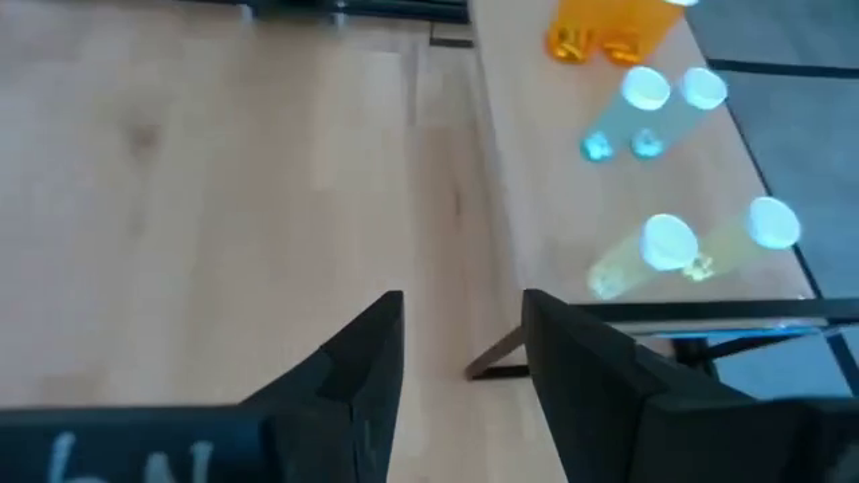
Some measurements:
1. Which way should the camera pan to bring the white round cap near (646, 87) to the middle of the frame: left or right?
right
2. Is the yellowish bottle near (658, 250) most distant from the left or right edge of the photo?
left
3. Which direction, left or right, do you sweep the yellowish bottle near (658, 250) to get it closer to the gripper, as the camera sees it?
left
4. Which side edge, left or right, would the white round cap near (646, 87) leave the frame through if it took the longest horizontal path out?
left
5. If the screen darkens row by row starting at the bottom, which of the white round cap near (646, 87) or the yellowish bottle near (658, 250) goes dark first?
the yellowish bottle
